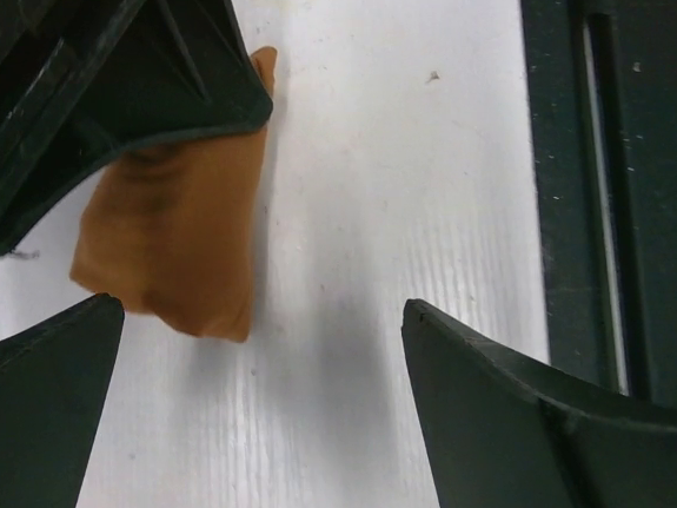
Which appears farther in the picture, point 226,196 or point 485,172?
point 485,172

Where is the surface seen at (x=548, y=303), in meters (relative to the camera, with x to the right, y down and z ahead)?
(0.083, 0.020, 0.215)

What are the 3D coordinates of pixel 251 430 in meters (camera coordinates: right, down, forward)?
(-0.037, 0.074, 0.210)

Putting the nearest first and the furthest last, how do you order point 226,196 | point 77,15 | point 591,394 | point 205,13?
1. point 591,394
2. point 77,15
3. point 205,13
4. point 226,196

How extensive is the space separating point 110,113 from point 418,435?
0.166 m

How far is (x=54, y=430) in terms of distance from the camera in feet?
0.329

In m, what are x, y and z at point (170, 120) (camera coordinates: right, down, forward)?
(-0.052, -0.041, 0.153)

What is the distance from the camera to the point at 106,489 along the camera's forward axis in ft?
0.680

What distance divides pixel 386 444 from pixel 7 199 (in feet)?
0.548

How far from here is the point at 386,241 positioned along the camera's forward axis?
215 millimetres

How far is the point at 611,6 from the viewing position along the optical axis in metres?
0.224

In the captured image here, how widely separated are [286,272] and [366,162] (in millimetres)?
57

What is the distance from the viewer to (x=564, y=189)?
0.720ft

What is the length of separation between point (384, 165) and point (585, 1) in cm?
10.9

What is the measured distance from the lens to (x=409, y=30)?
0.221 metres

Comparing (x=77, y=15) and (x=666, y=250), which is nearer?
(x=77, y=15)

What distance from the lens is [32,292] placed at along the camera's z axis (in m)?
0.212

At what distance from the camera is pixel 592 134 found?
22.1 cm

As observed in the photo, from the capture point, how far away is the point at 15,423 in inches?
3.36

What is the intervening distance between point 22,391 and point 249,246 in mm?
112

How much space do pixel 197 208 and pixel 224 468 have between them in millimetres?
112

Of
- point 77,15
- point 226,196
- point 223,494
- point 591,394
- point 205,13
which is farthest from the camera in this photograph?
point 223,494

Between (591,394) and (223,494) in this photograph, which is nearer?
(591,394)
